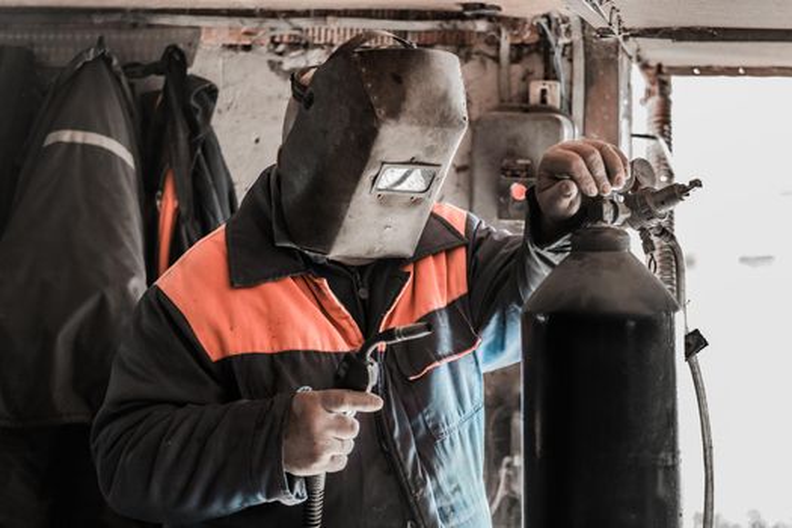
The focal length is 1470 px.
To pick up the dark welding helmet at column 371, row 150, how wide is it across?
24 cm.

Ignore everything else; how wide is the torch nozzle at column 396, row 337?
2 cm.

